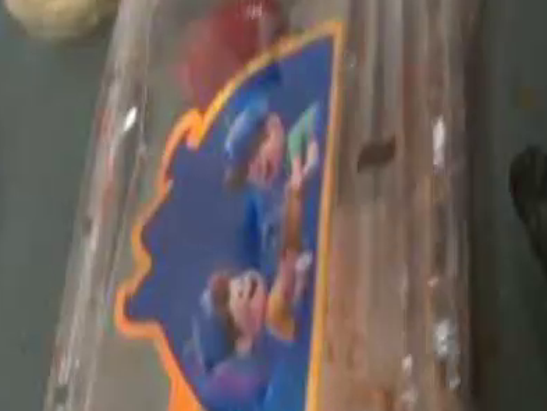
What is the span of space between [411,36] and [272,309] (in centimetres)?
5.0

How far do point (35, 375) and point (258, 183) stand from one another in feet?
0.396

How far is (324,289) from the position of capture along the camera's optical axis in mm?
131

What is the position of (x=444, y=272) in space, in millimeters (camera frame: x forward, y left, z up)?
(126, -29, -9)

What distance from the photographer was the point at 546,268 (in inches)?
4.74

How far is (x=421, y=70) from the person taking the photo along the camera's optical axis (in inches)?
5.48

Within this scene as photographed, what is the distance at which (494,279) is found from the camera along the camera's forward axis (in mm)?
147

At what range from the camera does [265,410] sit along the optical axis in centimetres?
13.0

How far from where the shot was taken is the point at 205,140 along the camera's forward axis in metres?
0.163

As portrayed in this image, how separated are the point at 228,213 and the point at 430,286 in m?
0.046

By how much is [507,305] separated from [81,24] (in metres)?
0.182

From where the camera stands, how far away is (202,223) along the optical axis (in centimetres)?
15.5

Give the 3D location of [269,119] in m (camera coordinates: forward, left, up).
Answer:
(0.153, 0.001, 0.014)

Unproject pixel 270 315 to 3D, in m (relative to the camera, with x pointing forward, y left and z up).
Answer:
(0.136, 0.001, -0.016)

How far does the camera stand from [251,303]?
0.457 ft

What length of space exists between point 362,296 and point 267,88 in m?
0.046

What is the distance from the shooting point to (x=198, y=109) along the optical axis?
0.168 meters
